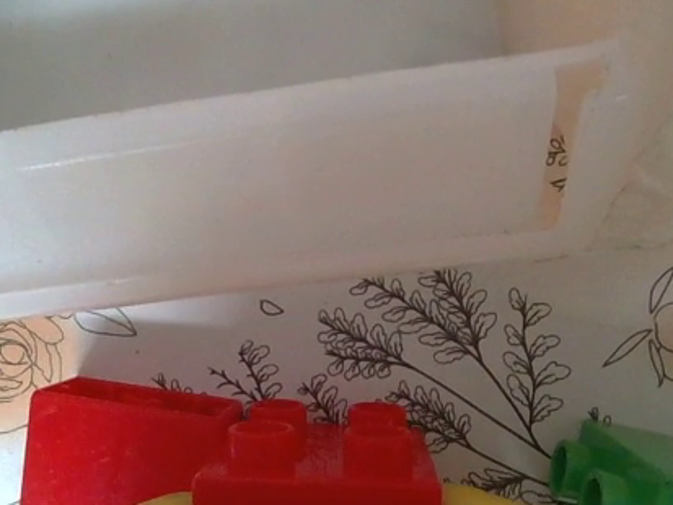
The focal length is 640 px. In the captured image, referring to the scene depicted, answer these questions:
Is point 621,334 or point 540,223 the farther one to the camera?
point 621,334

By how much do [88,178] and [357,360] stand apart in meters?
0.06

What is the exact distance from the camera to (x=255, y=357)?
0.365 feet

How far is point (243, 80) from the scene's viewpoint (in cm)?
11.1

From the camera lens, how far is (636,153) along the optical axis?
6.6cm

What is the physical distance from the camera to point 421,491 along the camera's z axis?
0.08 m

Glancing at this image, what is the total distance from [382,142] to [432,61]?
1.77 inches

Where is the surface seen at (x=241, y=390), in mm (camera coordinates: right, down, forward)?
(-17, 24, 111)

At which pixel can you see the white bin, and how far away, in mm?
(191, 197), 73 mm

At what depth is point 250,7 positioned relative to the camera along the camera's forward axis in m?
0.11

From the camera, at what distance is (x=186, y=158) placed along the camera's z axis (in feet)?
0.23

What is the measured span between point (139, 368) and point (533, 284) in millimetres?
71

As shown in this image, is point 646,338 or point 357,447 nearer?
point 357,447

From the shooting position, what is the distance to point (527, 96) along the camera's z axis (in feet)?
0.21

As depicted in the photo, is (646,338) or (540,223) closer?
(540,223)

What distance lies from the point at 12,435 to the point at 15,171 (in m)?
0.07

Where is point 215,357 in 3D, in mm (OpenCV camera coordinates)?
(-21, 19, 112)

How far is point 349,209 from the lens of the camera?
0.07 meters
